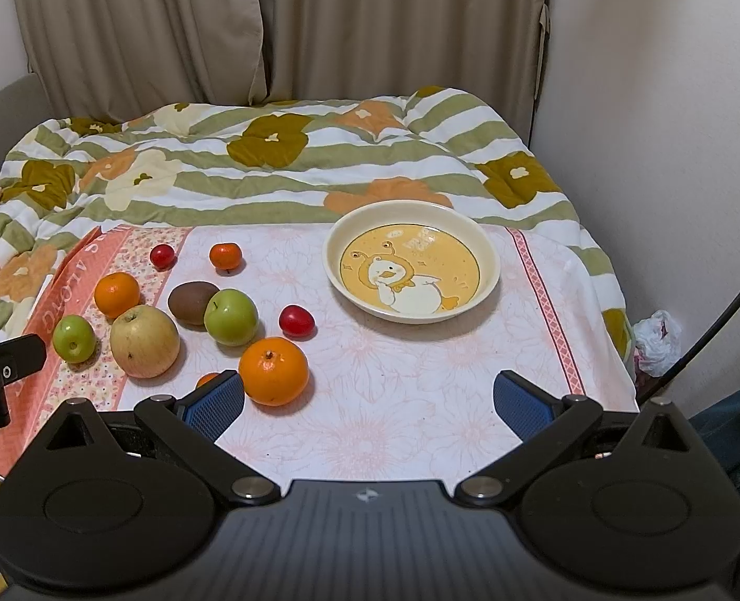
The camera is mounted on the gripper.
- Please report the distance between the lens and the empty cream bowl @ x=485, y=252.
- About 44.4 centimetres.
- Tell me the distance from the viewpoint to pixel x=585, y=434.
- The camera is 7.3 centimetres from pixel x=585, y=434.
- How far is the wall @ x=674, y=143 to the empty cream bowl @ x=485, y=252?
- The distance is about 65.3 centimetres.
